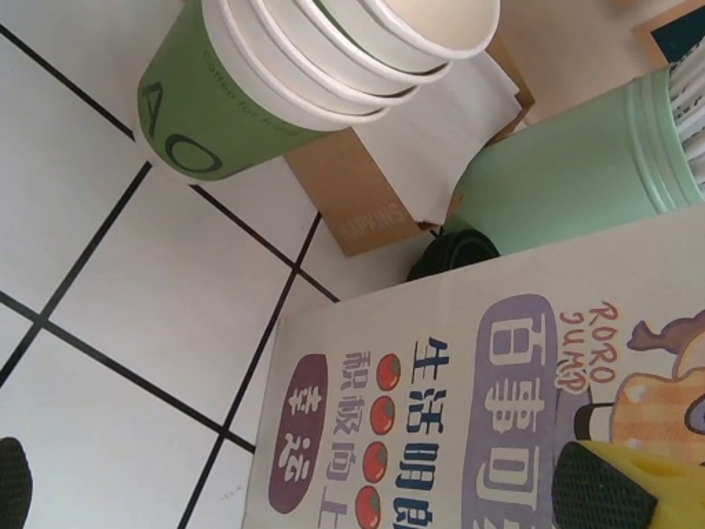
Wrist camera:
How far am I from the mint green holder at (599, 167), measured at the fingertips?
That's about 305 mm.
